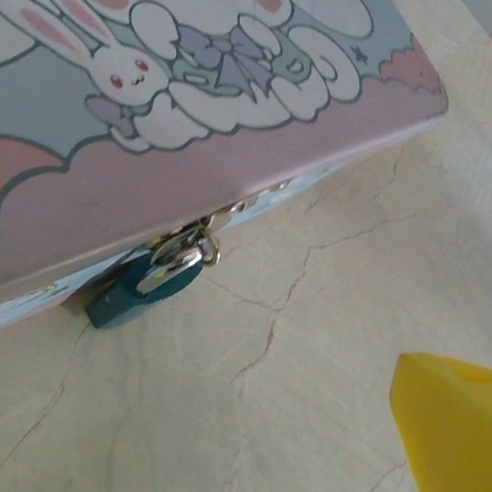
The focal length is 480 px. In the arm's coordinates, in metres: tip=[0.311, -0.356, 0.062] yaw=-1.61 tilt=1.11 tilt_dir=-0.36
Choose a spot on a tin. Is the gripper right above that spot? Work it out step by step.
Tin: pixel (101, 123)
Going straight down, the gripper lands at: (96, 410)
Gap right in the image: about -0.032 m
Gap up in the image: about 0.031 m
Image right, in the arm's axes = (cos(yaw), sin(yaw)) = (cos(-1.61), sin(-1.61)) = (-0.039, -0.999)
Image up, in the arm's axes = (-sin(yaw), cos(yaw)) = (0.999, -0.039)
Move = gap right * image right + gap up * image up = -0.032 * (-0.039, -0.999) + 0.031 * (0.999, -0.039) = (0.032, 0.031) m
Target = tip + move = (0.311, -0.356) + (0.032, 0.031) = (0.343, -0.325) m
Length of the move = sqrt(0.032^2 + 0.031^2) = 0.045 m
Lined up (within 0.02 m)? 0.045 >= 0.02, so no
